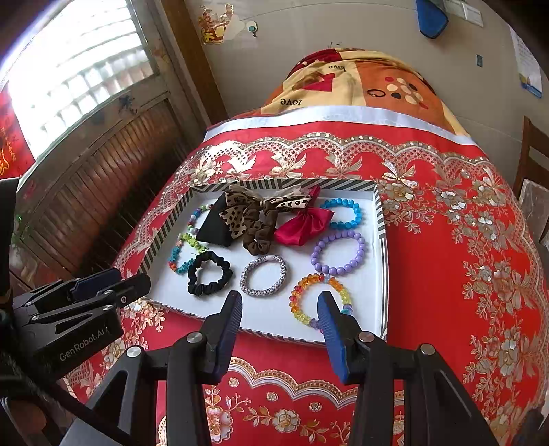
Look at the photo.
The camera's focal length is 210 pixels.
**Question:** need distance the point at (273, 318) to the point at (379, 74)
[cm] Roughly is fine. Don't use digits.
**Answer:** sixty-seven centimetres

**Question:** Depth reading at the point at (180, 95)? [cm] Roughly is fine. Don't use digits.
**Answer:** fifty-seven centimetres

**Question:** Check if the point at (199, 122) is closer to camera than the point at (431, 199). Write 1 for yes and 0 for no.
**Answer:** 0

**Question:** Given the point at (157, 133) and the point at (379, 74), return the one farther from the camera.
**Answer:** the point at (157, 133)

**Question:** Tell me how far into the scene the point at (168, 198) sits, measured from the camera. [cm] Roughly is fine. Don't use digits.
**Answer:** forty-four centimetres

**Question:** How far away does the point at (273, 318) sit from the point where this was shot? [cm] Roughly is fine. Don't use digits.
**Answer:** twenty-three centimetres

